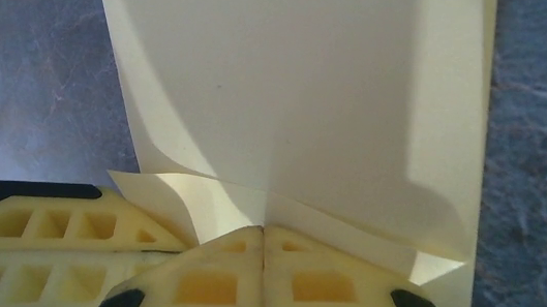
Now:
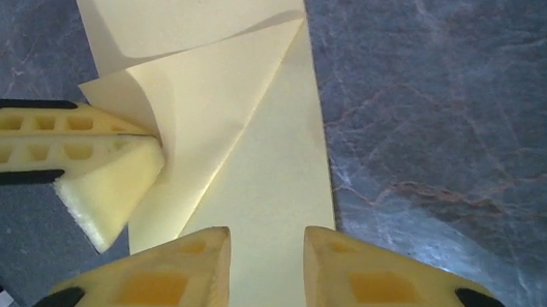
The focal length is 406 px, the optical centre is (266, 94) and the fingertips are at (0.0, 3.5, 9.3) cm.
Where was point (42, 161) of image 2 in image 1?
[33, 303]
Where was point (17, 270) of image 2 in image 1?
out of view
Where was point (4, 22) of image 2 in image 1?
[44, 36]
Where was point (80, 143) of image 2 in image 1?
[90, 265]
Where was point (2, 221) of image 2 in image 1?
out of view
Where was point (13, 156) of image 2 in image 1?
out of view
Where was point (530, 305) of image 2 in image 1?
out of view
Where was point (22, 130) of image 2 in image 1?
[23, 238]
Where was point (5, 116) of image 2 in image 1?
[10, 209]
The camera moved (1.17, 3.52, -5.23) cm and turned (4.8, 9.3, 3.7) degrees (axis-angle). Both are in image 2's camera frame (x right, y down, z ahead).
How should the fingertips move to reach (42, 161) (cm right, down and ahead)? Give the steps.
Match in image 1: (33, 303)
Lens distortion: small
Corrected for the turn = (33, 303) rotated by (-4.8, -9.3, -3.7) degrees = (-63, 397)
Disparity in y = 397 - 161 = 236 px
Pixels from centre = 397 - 94 = 303 px
Depth = (focal length * move down - pixels from centre * move ahead) / disparity = (406 * 3.52 - 303 * (-5.23)) / 236 = (1429.12 - (-1584.69)) / 236 = 3013.81 / 236 = 12.8 cm
Right of the camera = (x - centre x) * depth / focal length = (42 - 266) * 12.8 / 406 = -7.1 cm
Down from the camera = (y - centre y) * depth / focal length = (161 - 94) * 12.8 / 406 = 2.1 cm
From the fingertips = (right, down, depth) - fingertips = (-7.1, 2.1, 12.8) - (0.0, 3.5, 9.3) = (-7.1, -1.4, 3.5) cm
Between the fingers? no
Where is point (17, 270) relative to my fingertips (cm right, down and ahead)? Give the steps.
Match in image 1: out of view, so can't triangulate
Depth ≈ 13.1 cm
Right of the camera ≈ -8.2 cm
Down from the camera ≈ 5.7 cm
From the fingertips = (right, down, depth) - fingertips = (-8.2, 5.7, 13.1) - (0.0, 3.5, 9.3) = (-8.2, 2.2, 3.8) cm
Between the fingers? no
